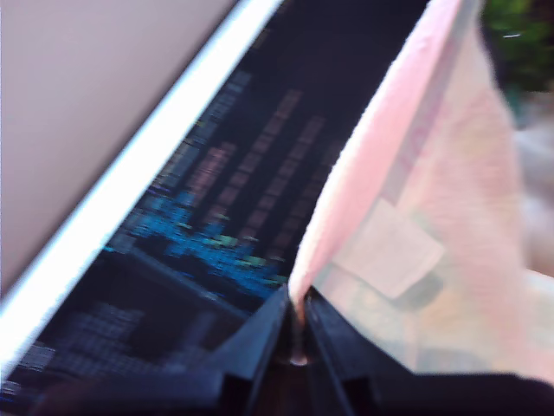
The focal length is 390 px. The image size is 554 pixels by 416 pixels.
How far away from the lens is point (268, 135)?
32.1cm

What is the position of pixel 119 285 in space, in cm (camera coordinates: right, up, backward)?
(-11.2, -5.0, -27.0)

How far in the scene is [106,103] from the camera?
28.9 cm

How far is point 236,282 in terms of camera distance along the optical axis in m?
0.32

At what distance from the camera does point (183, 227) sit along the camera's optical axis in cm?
29.0

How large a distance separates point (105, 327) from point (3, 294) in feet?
0.21

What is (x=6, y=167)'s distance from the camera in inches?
10.27

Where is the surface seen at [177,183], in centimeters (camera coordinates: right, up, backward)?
(-7.7, 2.1, -28.5)

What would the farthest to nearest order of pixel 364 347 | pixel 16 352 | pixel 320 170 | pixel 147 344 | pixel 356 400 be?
pixel 320 170 > pixel 147 344 > pixel 16 352 > pixel 364 347 > pixel 356 400

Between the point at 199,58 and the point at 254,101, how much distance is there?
52mm

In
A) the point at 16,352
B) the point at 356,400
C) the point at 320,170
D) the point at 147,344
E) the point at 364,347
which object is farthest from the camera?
the point at 320,170

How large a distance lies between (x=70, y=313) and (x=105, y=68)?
0.17m

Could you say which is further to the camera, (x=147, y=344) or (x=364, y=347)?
(x=147, y=344)

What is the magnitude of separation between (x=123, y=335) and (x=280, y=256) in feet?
0.44

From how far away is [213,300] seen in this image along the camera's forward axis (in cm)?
30.8

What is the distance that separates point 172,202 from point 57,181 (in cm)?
7.9

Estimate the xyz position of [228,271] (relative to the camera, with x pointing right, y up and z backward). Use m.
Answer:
(-0.043, -0.047, -0.313)

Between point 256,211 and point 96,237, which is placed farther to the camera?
point 256,211

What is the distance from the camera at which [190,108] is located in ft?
0.94

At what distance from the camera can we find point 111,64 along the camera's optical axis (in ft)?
0.95

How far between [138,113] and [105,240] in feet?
0.32

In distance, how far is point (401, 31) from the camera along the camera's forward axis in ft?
1.25

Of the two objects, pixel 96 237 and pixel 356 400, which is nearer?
pixel 356 400
